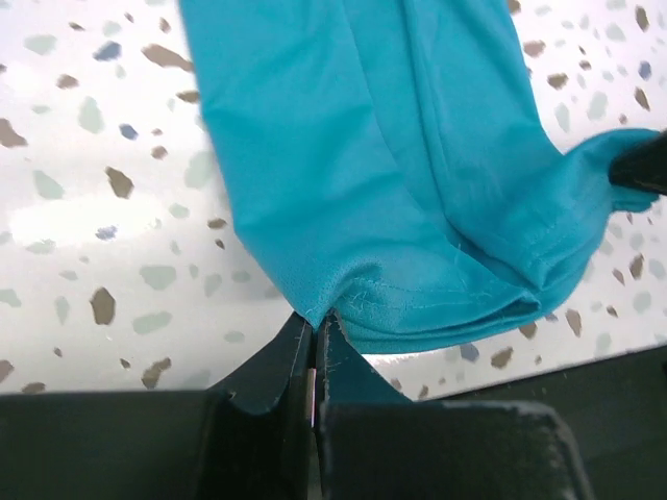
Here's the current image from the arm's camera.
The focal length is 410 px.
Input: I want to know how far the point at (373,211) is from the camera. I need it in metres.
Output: 0.238 m
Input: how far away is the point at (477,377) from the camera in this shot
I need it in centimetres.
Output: 27.3 cm
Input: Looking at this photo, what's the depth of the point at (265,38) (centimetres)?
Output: 25.6 cm
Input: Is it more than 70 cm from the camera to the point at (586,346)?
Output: No
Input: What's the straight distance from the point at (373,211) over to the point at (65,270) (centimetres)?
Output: 17.5 cm
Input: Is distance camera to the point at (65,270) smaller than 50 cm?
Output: Yes
